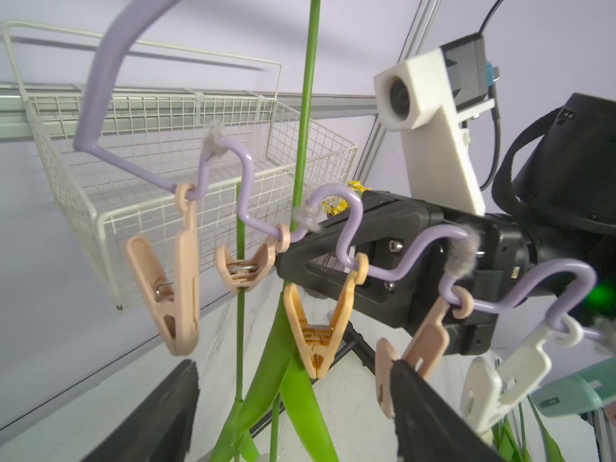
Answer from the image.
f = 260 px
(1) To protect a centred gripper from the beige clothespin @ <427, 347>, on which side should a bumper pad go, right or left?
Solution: right
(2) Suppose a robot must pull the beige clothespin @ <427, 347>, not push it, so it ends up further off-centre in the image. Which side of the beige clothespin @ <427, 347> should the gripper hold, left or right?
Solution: right
